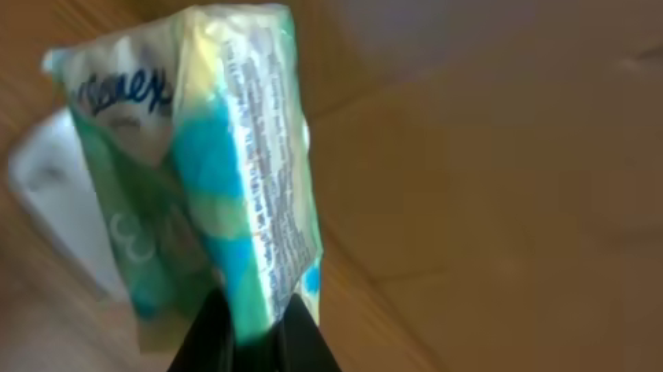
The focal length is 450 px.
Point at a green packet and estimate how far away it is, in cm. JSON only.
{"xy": [181, 85], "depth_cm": 6.9}
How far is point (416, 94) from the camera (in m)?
0.26
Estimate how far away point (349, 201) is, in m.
0.33
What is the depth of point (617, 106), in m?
0.21
